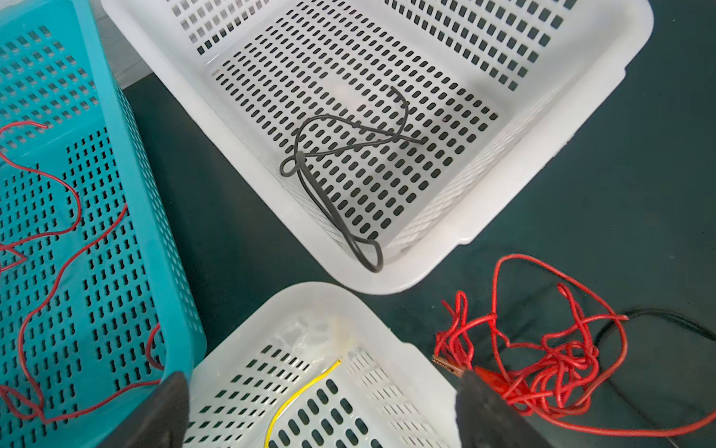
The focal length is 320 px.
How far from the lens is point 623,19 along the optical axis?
22.1cm

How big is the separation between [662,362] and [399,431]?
194 millimetres

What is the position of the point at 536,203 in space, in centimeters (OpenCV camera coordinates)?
(15.0, -1.7, 29.3)

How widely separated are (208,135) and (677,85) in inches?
16.23

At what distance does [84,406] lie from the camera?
0.23 metres

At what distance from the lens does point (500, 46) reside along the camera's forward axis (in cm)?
28.9

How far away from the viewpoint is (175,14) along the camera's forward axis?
290mm

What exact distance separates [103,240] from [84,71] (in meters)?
0.17

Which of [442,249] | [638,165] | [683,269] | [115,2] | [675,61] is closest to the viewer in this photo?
[442,249]

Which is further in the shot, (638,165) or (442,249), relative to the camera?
(638,165)

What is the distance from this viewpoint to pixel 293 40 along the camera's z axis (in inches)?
13.54

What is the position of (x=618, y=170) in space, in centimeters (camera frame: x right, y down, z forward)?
(22.0, -4.3, 30.0)

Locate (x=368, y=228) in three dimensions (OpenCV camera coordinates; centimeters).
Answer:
(0.8, 0.3, 28.6)

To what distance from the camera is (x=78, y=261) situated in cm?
27.0

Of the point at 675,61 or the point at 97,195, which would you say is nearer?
the point at 97,195

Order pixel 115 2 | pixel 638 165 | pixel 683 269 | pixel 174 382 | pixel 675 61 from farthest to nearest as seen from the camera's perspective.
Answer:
pixel 675 61 > pixel 638 165 > pixel 683 269 > pixel 115 2 > pixel 174 382

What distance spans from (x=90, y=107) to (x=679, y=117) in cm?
57.4

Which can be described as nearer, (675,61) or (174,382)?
(174,382)

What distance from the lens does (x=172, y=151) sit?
31.4cm

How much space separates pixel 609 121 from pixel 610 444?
24.4 centimetres

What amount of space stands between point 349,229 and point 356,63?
17.2 cm

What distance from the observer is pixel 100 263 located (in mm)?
272

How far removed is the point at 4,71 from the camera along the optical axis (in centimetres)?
25.5
